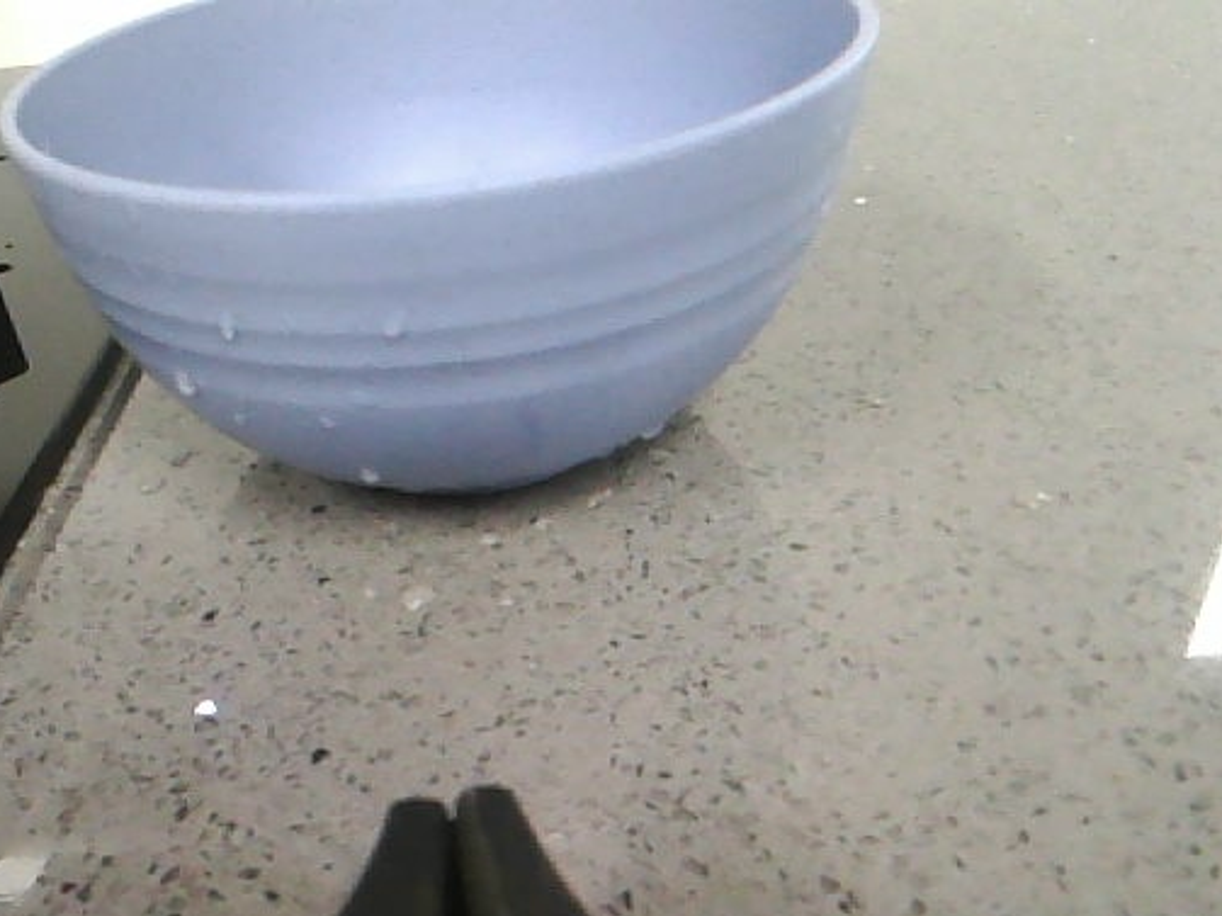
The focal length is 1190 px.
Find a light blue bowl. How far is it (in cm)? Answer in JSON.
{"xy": [433, 244], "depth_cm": 15.6}
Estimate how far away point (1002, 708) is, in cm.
17.1
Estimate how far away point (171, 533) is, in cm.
22.5
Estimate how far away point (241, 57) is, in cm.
26.3
